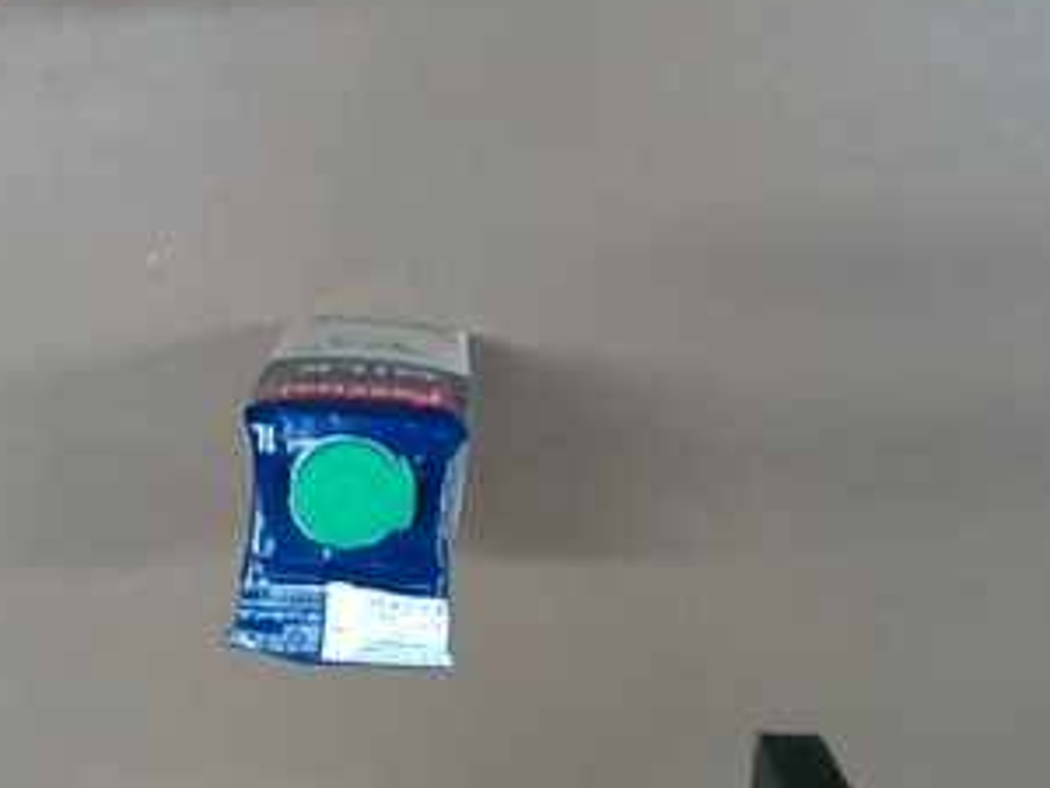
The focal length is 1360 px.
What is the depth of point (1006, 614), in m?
0.613
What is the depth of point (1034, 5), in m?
0.576
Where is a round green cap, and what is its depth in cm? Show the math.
Position in the image: (351, 495)
Opposite edges: (292, 493), (414, 493)
Apparent size = 414 - 292 = 122 px
Actual size ≈ 3.6 cm
Depth = focal length × actual size / apparent size = 1360 × 3.6 / 122 = 40.1 cm
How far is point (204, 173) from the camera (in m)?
0.581
